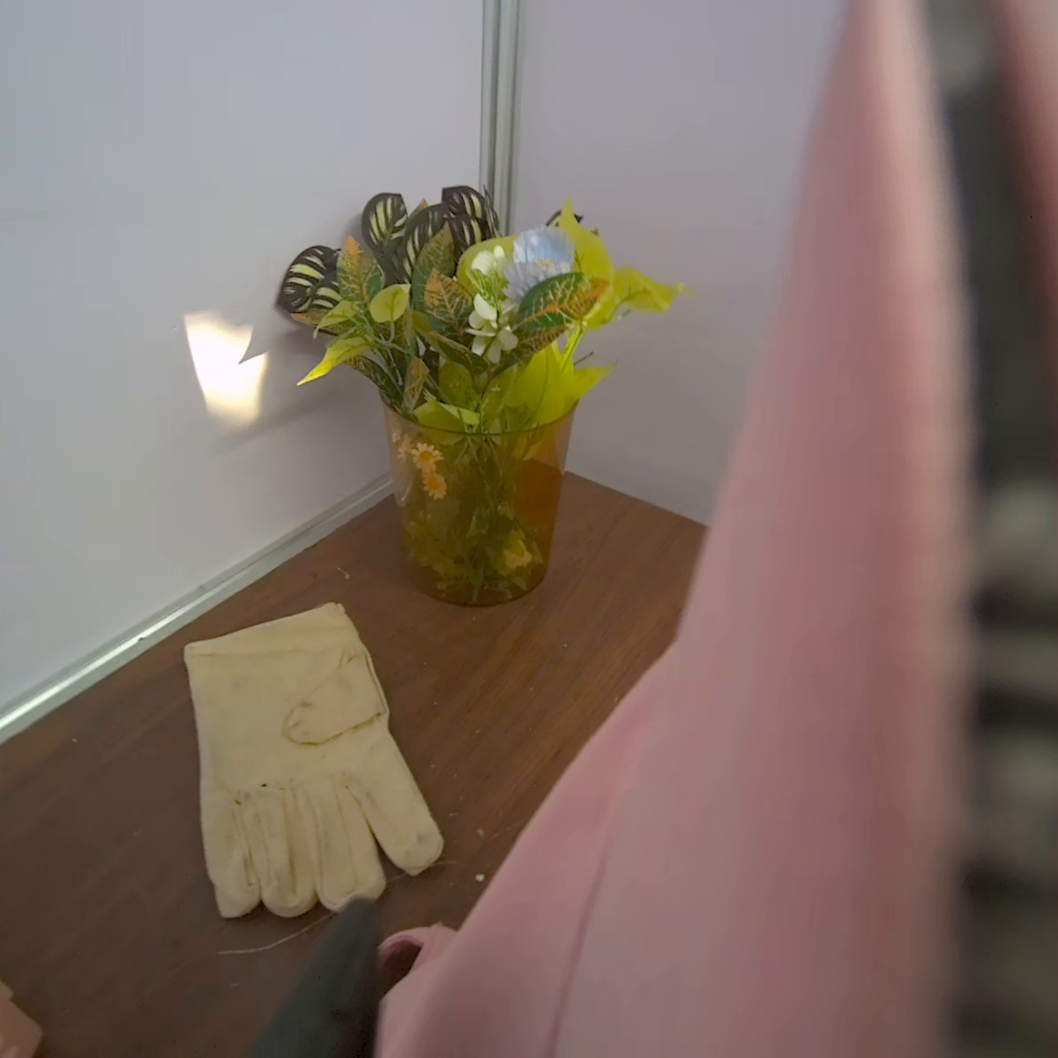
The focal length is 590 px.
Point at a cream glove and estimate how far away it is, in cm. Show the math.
Location: (308, 780)
Edge pixels: (201, 794), (391, 739)
Size in the image = sqrt((391 - 201)^2 + (794 - 739)^2) = 198 px
True size ≈ 12.7 cm
Depth = focal length * true size / size in the image = 590 * 12.7 / 198 = 37.8 cm
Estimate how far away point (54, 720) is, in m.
0.44
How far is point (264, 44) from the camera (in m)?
0.41
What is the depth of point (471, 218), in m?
0.47
